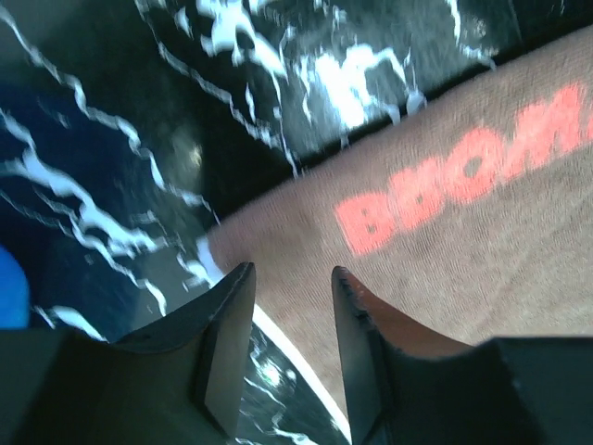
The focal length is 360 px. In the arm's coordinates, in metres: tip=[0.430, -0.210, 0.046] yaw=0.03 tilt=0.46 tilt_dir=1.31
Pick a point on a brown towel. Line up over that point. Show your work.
Brown towel: pixel (458, 210)
Going straight down, the gripper lands at: (285, 240)
Error right in the picture ≈ 0.080 m
Error up in the picture ≈ 0.017 m
Picture right, in the arm's axes = (cos(yaw), sin(yaw)) = (cos(0.03), sin(0.03)) = (1.000, 0.030)
Picture up, in the arm's axes = (-sin(yaw), cos(yaw)) = (-0.030, 1.000)
Move = error right · picture right + error up · picture up = 0.080 · (1.000, 0.030) + 0.017 · (-0.030, 1.000) = (0.079, 0.019) m
New position = tip + move = (0.430, -0.210) + (0.079, 0.019) = (0.509, -0.191) m
Length of the move = √(0.079² + 0.019²) = 0.081 m
Lined up before moving (within 0.02 m)? 0.081 ≥ 0.02, so no
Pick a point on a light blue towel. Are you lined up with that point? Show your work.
Light blue towel: pixel (13, 280)
Going straight down, the gripper lands at: (285, 240)
Error right in the picture ≈ -0.120 m
Error up in the picture ≈ -0.006 m
Picture right, in the arm's axes = (cos(yaw), sin(yaw)) = (cos(0.03), sin(0.03)) = (1.000, 0.030)
Picture up, in the arm's axes = (-sin(yaw), cos(yaw)) = (-0.030, 1.000)
Move = error right · picture right + error up · picture up = -0.120 · (1.000, 0.030) + (-0.006) · (-0.030, 1.000) = (-0.120, -0.010) m
New position = tip + move = (0.430, -0.210) + (-0.120, -0.010) = (0.310, -0.220) m
Length of the move = √((-0.120)² + (-0.010)²) = 0.120 m
Lined up (within 0.02 m)? 0.120 ≥ 0.02, so no
